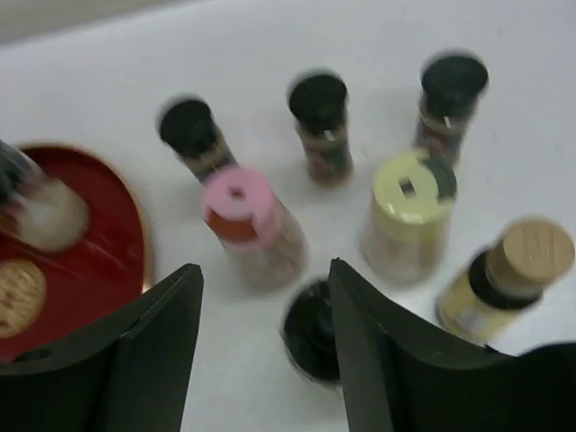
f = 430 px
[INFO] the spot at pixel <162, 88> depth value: 46 cm
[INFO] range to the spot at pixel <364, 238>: 34 cm
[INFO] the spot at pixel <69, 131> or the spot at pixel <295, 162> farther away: the spot at pixel <69, 131>
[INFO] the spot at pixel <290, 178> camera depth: 39 cm
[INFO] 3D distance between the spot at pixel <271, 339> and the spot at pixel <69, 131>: 32 cm
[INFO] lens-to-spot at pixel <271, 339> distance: 33 cm
